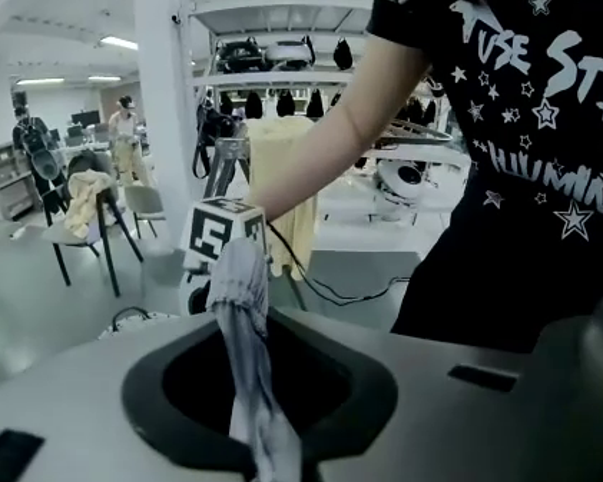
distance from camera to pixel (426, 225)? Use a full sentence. The depth of pixel (426, 225) is 2.317 m.
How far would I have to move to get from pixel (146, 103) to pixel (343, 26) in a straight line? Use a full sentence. Between pixel (146, 103) and pixel (343, 26), the distance is 1.501 m.
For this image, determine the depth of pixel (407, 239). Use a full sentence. From where the picture was taken, pixel (407, 239) is about 2.061 m away.
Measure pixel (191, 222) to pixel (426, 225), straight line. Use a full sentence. Pixel (191, 222) and pixel (426, 225) are 2.570 m apart.
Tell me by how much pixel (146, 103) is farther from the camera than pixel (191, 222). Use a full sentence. Taking pixel (191, 222) as the reference, pixel (146, 103) is farther away by 0.639 m.
